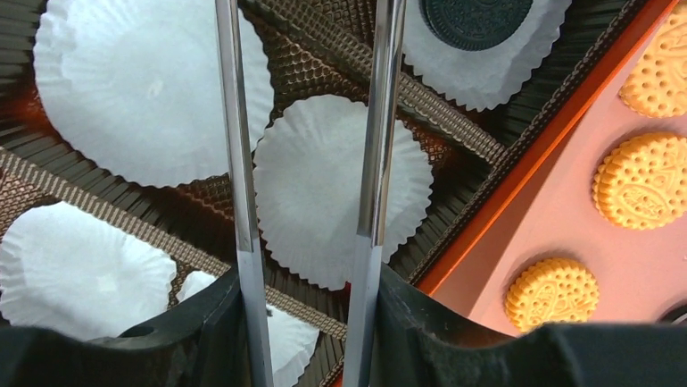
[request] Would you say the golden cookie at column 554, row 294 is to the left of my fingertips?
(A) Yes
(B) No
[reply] (B) No
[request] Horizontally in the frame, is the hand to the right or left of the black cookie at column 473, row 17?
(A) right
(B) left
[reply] (B) left
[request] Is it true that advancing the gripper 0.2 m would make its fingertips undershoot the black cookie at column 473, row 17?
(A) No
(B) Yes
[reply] (A) No
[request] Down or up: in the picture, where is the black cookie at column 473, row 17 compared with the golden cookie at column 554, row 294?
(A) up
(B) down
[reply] (A) up
